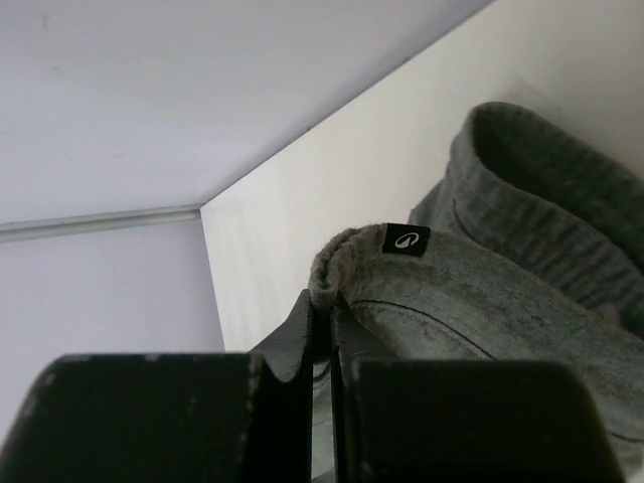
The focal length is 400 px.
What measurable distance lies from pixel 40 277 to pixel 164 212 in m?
0.246

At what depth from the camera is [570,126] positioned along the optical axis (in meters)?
0.225

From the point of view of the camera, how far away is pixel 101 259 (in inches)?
29.73

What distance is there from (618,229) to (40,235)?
0.830 m

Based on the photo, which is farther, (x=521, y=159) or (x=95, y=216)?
(x=95, y=216)

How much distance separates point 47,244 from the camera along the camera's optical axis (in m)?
0.710

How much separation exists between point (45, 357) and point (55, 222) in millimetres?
245

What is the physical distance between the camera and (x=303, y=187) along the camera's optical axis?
18.79 inches

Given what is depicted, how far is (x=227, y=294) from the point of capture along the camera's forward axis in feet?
2.536

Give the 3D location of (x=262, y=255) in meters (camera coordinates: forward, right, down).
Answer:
(0.607, -0.100, 0.021)

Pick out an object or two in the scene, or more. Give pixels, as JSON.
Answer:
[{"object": "small black tag", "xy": [407, 239]}, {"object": "grey shorts", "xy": [484, 292]}]

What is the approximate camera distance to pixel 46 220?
26.63 inches

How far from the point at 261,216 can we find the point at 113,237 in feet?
1.224

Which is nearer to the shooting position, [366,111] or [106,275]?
[366,111]

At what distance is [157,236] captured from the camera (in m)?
0.816

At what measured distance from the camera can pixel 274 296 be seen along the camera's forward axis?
0.593 m

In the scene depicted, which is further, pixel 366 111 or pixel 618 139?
pixel 366 111

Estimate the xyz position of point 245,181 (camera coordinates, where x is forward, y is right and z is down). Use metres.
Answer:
(0.627, -0.131, -0.096)
